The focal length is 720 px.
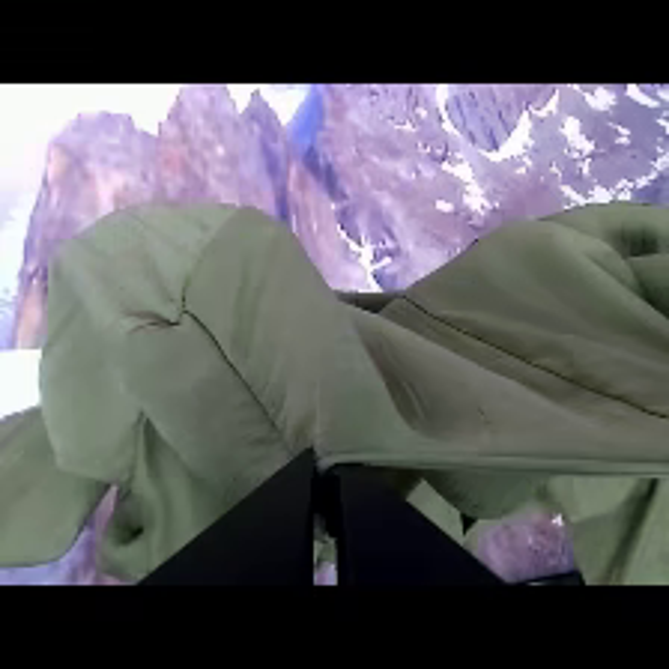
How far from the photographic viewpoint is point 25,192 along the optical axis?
382mm

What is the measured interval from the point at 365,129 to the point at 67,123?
0.541 ft

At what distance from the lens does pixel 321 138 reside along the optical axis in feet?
1.344

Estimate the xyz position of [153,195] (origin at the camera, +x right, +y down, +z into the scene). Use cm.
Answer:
(-8.7, -8.3, 39.4)

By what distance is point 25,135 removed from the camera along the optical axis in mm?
380

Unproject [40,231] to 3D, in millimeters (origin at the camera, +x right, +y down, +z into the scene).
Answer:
(-147, -62, 385)

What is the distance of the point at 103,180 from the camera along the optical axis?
0.388m

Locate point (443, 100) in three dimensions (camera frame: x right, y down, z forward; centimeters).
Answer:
(7.7, -14.5, 42.1)

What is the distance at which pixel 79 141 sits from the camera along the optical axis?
1.262ft

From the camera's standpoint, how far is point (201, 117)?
39.5 cm

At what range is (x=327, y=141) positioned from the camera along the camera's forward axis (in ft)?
1.346

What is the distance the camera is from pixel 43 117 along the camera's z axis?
1.246 feet

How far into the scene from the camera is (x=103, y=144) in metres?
0.387
